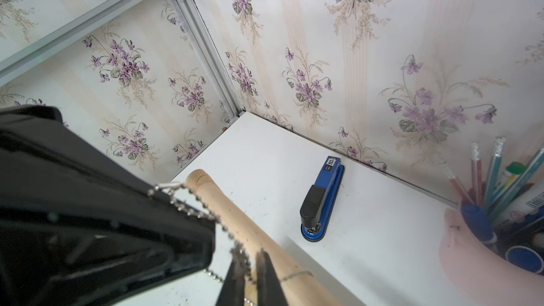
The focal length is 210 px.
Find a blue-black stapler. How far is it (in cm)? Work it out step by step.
Pixel: (317, 207)
Opposite edges: (307, 240), (332, 156)
Size in the image = sqrt((332 - 307)**2 + (240 - 156)**2) = 88 px
Physical size ~ 15.2 cm
Depth = focal length * physical size / size in the image = 210 * 15.2 / 88 = 36.3 cm
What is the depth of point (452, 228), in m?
0.233
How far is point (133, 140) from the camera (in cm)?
61.1
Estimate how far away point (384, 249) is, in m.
0.322
